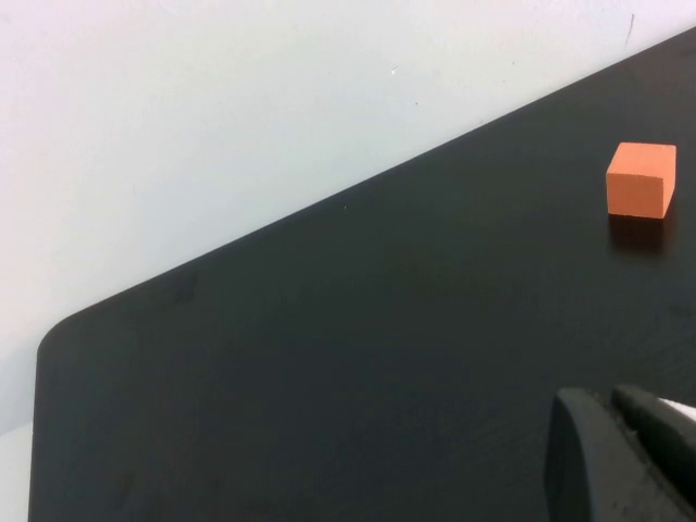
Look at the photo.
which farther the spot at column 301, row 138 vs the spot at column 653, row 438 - The spot at column 301, row 138
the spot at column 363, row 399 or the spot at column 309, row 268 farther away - The spot at column 309, row 268
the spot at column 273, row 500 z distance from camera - 0.38 m
